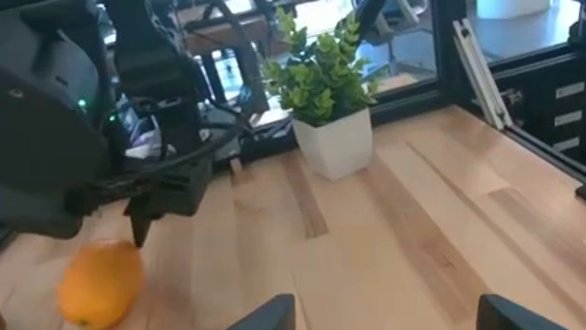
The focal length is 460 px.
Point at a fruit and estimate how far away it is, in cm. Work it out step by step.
Position in the image: (100, 286)
Edges: (77, 325), (124, 241)
Apparent span = sqrt((124 - 77)^2 + (325 - 241)^2) = 96 px
True span: about 7.3 cm
Distance from the camera = focal length * true span / apparent span = 460 * 7.3 / 96 = 35.0 cm
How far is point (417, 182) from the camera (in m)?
0.475
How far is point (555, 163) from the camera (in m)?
0.455
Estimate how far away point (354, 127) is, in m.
0.481
